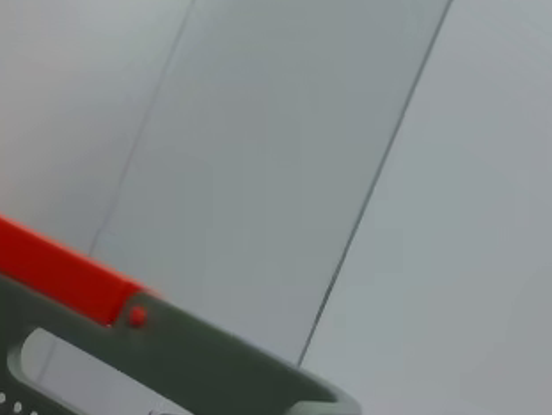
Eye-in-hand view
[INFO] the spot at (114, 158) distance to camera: 0.65 metres
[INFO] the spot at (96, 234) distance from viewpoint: 0.66 metres
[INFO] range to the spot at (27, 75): 0.56 metres
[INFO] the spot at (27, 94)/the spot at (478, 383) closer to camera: the spot at (27, 94)
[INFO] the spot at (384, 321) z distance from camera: 0.97 metres
